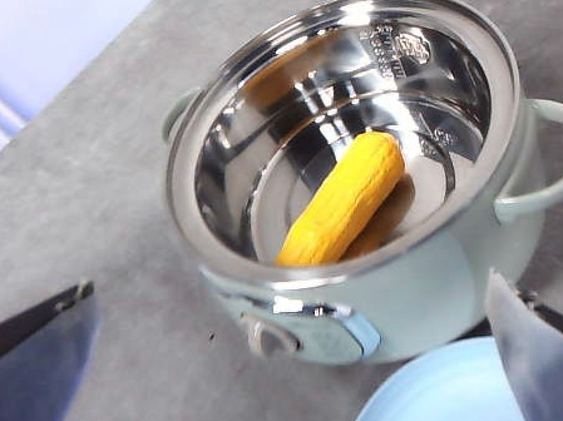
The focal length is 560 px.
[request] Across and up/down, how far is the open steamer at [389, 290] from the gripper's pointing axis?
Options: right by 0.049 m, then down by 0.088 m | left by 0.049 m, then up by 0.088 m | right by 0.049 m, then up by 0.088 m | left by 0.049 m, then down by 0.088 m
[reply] right by 0.049 m, then down by 0.088 m
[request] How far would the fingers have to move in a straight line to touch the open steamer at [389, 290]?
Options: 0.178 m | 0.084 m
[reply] 0.178 m
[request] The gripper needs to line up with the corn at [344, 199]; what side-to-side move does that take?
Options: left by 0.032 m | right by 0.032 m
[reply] right by 0.032 m
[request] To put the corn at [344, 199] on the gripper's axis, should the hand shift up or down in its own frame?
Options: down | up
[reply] down
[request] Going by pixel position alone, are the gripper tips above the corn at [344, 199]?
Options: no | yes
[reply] no
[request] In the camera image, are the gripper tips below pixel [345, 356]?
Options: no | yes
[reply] no
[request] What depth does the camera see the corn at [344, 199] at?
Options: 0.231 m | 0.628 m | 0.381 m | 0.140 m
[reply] 0.381 m
